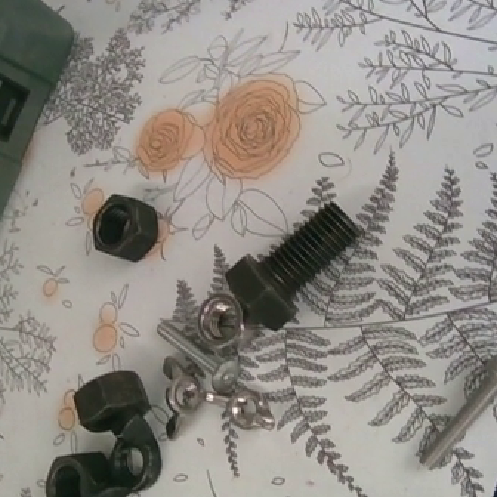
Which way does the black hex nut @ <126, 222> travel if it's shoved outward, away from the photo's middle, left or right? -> left
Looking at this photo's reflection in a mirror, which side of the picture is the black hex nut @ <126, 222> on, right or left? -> right
